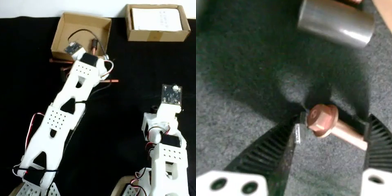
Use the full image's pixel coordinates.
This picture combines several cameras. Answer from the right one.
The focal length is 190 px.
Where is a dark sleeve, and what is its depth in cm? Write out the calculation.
Pixel: (335, 21)
Endpoints: (300, 8), (372, 35)
Size in the image = √((372 − 300)² + (35 − 8)²) = 77 px
Physical size ≈ 3.5 cm
Distance = focal length × physical size ÷ size in the image = 190 × 3.5 ÷ 77 = 8.6 cm
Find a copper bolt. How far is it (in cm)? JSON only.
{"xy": [328, 122], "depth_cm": 10.1}
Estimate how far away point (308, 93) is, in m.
0.106
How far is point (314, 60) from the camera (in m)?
0.100
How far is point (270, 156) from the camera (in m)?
0.084
